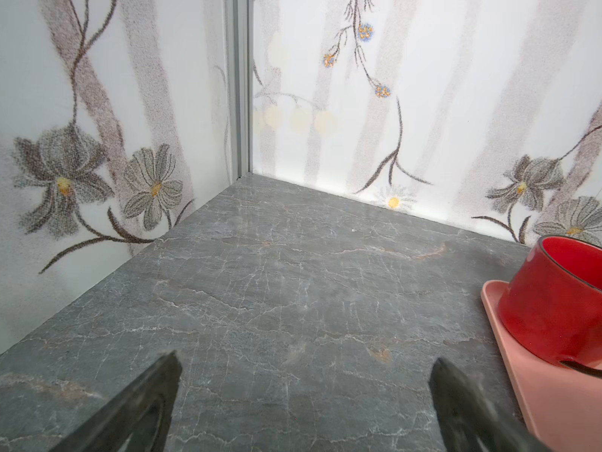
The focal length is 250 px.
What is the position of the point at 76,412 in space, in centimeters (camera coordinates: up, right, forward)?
(-11.7, -15.0, 17.2)

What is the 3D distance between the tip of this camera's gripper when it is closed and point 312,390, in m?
0.12

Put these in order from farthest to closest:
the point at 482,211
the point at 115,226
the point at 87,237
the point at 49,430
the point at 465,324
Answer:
the point at 482,211, the point at 115,226, the point at 87,237, the point at 465,324, the point at 49,430

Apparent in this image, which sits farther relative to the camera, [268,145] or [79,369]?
[268,145]

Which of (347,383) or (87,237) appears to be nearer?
(347,383)

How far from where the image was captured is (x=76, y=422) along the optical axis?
0.17 metres

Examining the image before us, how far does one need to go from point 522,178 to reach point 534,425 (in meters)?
0.36

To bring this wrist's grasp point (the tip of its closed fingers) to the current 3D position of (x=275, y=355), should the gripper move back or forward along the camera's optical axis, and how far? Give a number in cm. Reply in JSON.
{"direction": "forward", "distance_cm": 12.2}

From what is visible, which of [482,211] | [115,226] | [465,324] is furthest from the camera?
[482,211]

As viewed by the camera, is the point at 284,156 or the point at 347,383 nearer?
the point at 347,383

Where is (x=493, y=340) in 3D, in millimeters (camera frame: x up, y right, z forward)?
(-107, 193, 251)

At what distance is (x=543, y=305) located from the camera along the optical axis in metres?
0.22

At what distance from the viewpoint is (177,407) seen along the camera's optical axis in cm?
18.0

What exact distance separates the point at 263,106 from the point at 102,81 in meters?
0.27

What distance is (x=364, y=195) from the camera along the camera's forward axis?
0.50 meters

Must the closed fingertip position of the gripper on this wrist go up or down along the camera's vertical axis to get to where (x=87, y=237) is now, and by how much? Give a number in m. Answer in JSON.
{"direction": "up", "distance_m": 0.039}

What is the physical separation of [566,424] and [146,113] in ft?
1.63

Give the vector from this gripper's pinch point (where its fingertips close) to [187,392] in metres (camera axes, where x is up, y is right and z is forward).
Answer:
(-0.064, -0.084, 0.093)

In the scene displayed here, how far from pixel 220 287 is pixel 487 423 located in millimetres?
243

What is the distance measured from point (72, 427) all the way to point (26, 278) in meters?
0.15

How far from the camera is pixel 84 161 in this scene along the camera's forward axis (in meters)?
0.26

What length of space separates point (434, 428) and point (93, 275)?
0.37 m

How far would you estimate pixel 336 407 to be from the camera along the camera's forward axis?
0.19 meters

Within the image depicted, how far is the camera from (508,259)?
0.36 m

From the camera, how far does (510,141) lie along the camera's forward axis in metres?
0.39

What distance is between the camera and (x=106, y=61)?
26.0cm

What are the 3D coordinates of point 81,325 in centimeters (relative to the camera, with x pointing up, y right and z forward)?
(-7.9, -18.9, 22.0)
